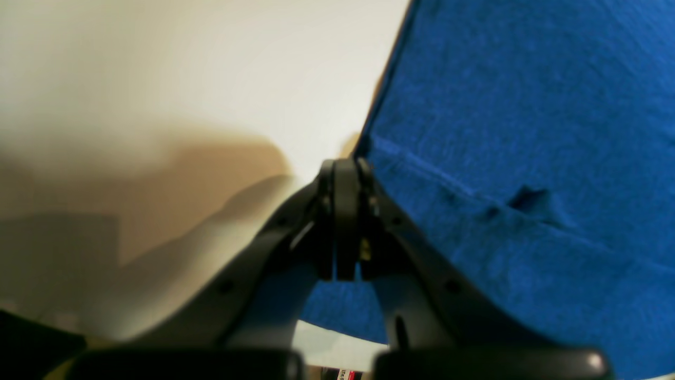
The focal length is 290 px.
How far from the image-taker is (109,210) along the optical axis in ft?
0.41

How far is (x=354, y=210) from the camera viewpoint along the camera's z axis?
3.57 inches

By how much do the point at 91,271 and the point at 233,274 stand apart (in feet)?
0.34

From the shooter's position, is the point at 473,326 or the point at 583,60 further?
the point at 583,60

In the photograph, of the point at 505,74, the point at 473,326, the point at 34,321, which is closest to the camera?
the point at 473,326

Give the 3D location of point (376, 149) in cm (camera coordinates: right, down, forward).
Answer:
(1.7, -2.2, 14.5)

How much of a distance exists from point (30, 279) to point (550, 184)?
27.6 cm

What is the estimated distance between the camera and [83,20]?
0.393 feet

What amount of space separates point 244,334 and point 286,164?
3.70 inches

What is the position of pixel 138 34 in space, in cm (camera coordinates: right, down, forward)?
(-9.0, -7.0, 12.5)

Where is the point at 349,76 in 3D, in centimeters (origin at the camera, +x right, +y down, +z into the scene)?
(0.3, -5.9, 14.6)

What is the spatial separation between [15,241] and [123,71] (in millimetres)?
85

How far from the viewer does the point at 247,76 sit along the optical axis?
13.5 cm

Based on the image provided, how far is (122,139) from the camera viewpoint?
12.5 cm

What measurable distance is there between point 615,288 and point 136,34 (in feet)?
1.05

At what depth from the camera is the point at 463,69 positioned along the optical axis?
16.2 centimetres

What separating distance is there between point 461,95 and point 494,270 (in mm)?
103

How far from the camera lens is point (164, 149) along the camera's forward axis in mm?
129

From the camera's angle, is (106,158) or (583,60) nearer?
(106,158)

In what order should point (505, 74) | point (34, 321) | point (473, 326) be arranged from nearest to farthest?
point (473, 326) → point (34, 321) → point (505, 74)

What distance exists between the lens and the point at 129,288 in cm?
12.8

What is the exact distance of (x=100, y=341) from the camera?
4.93 inches
